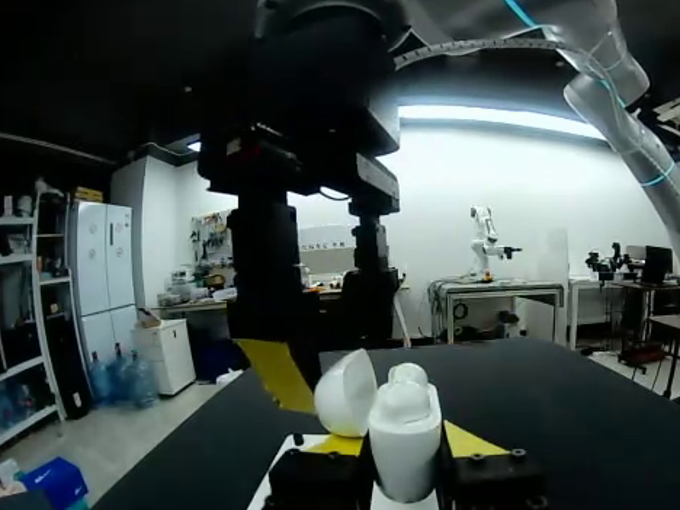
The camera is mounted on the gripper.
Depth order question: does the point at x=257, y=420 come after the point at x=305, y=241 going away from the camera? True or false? false
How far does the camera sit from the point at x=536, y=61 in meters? I'd estimate 2.41 metres.
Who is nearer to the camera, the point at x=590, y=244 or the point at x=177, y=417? I'd say the point at x=177, y=417.
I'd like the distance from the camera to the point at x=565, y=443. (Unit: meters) Its depth is about 0.20 metres.
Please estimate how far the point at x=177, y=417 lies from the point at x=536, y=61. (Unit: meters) Best guess: 4.74 metres.
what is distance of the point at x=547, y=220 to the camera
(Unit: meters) The depth is 2.78 metres.
